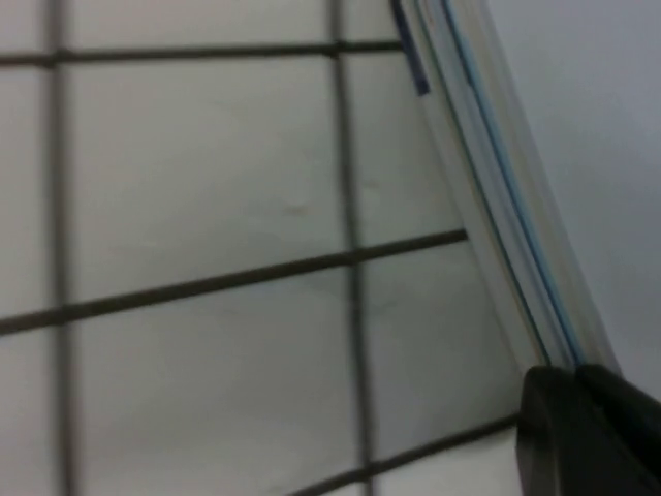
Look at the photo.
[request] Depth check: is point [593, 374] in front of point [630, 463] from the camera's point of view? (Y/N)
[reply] N
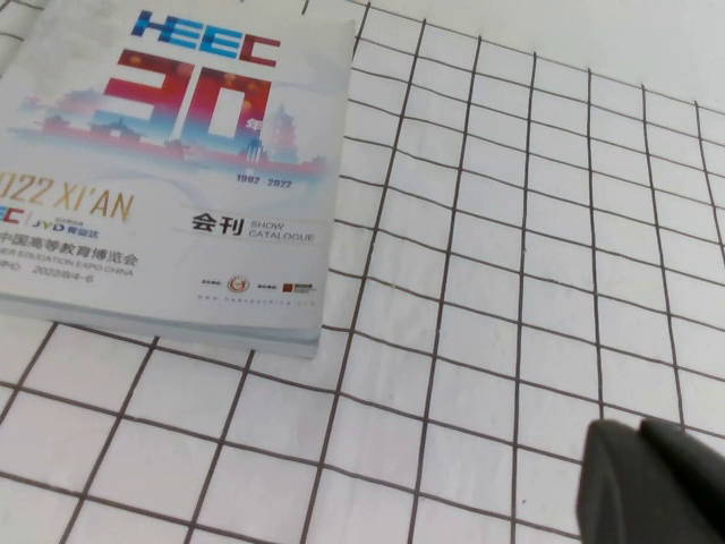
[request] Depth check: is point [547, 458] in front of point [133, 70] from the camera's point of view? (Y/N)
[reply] Y
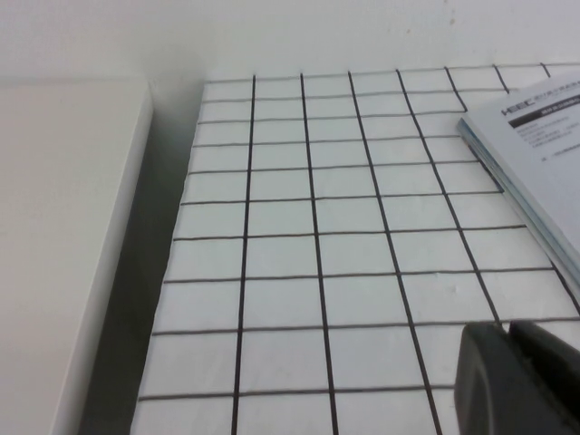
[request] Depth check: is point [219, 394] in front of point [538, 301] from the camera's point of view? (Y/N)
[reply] Y
